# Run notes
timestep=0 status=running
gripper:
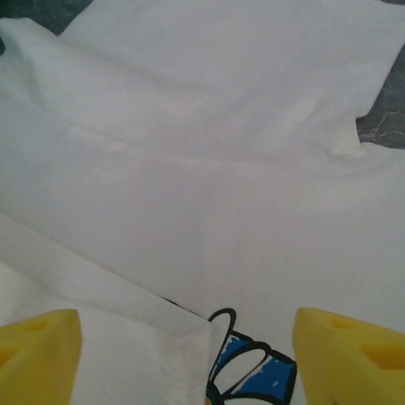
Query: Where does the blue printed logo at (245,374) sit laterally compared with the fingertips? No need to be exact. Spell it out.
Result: three centimetres right
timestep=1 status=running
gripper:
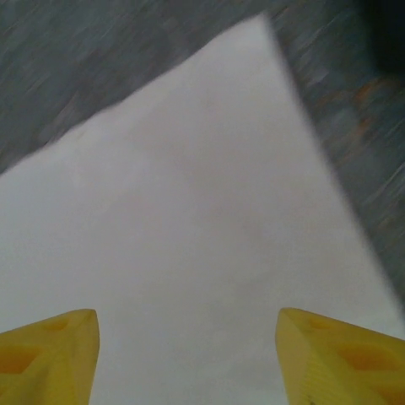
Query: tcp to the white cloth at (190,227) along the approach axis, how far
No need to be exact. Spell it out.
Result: six centimetres
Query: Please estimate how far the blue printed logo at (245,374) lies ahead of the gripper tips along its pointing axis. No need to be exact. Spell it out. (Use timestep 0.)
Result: three centimetres
